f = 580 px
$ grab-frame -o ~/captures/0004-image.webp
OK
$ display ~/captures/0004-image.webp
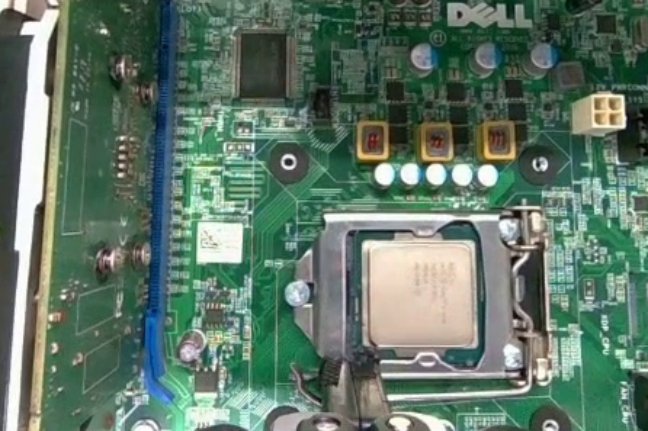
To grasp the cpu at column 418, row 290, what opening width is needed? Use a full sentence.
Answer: A gripper closing on the cpu at column 418, row 290 needs an opening of about 3.1 cm.
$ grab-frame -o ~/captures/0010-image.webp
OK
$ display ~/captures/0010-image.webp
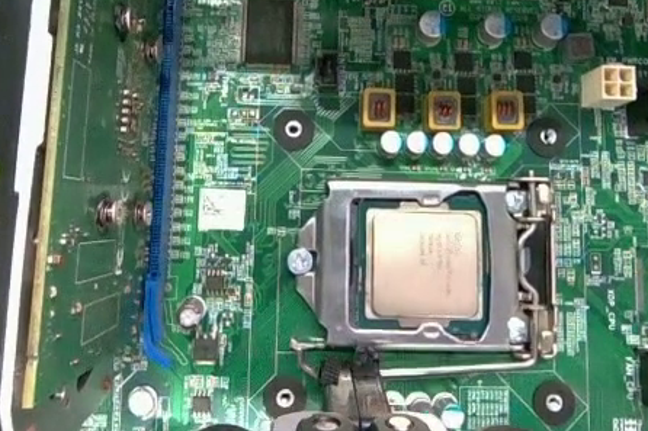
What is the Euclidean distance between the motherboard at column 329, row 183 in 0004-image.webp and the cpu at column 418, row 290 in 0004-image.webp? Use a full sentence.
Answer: In the real scene, the motherboard at column 329, row 183 in 0004-image.webp and the cpu at column 418, row 290 in 0004-image.webp are separated by 4.0 cm, point to point.
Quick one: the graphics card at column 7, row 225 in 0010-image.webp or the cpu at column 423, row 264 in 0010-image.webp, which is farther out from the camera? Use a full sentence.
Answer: Of the pair the cpu at column 423, row 264 in 0010-image.webp and the graphics card at column 7, row 225 in 0010-image.webp, the one farther out is the cpu.
